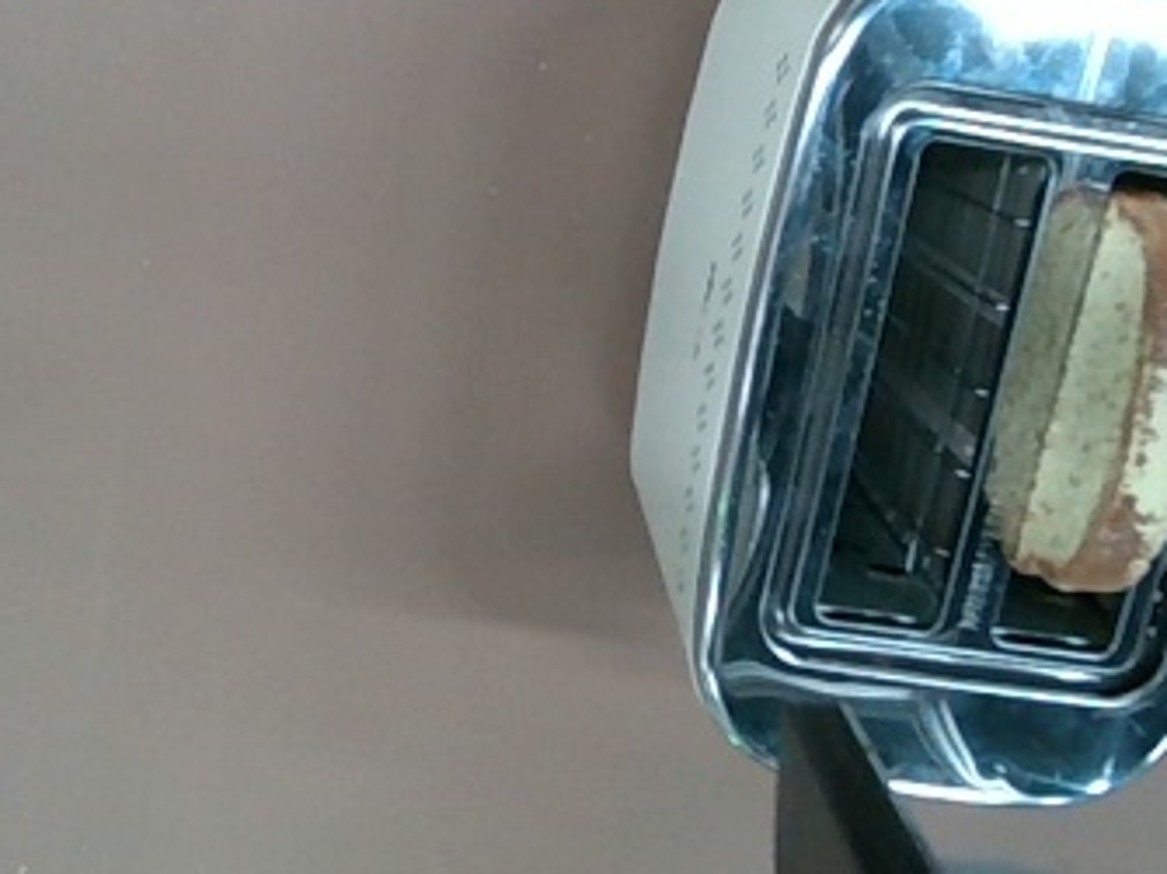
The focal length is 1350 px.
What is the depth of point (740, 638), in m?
0.383
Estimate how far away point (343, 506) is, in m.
0.558
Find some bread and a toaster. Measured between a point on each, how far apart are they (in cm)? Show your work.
Bread: at (1119, 318), depth: about 34.0 cm
Toaster: at (903, 102), depth: about 34.6 cm
Difference in the image plane: about 7.7 cm
Depth difference = 34.6 - 34.0 = 0.6 cm
Total distance = sqrt(difference in the image plane^2 + depth difference^2) = sqrt(7.7^2 + 0.6^2) = 7.7 cm
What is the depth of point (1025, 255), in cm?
36.1
